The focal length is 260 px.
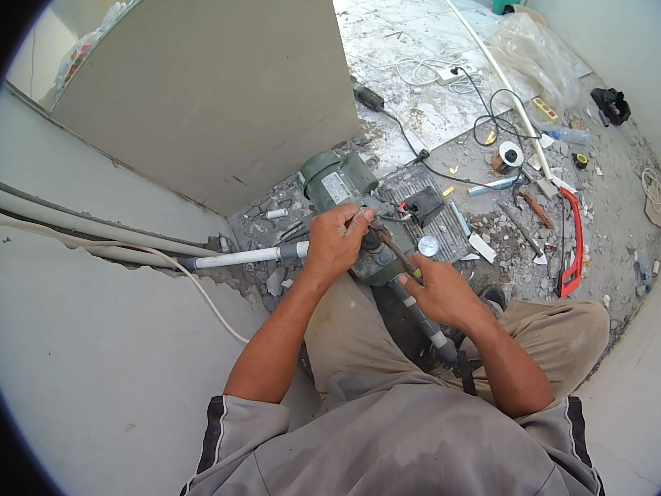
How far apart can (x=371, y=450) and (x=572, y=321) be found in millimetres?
383

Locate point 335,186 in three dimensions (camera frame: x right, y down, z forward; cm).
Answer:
(1.0, -14.6, 59.8)

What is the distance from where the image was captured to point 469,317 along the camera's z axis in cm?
28.8

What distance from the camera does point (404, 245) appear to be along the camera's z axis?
21.88 inches

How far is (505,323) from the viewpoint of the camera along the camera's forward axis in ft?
1.722

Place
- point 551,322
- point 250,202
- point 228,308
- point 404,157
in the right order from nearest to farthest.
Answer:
point 551,322
point 228,308
point 404,157
point 250,202

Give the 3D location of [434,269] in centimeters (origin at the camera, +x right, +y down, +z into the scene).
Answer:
(14.5, 3.1, 33.5)

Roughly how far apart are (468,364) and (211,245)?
31.02 inches

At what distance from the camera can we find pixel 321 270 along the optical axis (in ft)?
1.113

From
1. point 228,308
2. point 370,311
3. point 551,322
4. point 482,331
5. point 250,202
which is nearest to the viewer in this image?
point 482,331

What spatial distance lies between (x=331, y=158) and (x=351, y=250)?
1.150ft

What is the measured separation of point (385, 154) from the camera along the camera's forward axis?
0.835m

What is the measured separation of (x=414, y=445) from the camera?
192 millimetres

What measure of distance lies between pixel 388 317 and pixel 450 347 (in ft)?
0.916

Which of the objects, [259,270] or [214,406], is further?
[259,270]

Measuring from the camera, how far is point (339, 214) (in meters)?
0.350

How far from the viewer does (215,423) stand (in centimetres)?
24.7

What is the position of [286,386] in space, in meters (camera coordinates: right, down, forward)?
(-0.071, 0.209, 0.341)

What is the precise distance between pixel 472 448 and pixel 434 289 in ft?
0.702

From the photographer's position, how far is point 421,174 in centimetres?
71.7

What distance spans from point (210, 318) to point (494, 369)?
1.885 ft

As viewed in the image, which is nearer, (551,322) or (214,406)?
(214,406)

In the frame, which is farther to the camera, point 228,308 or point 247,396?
point 228,308
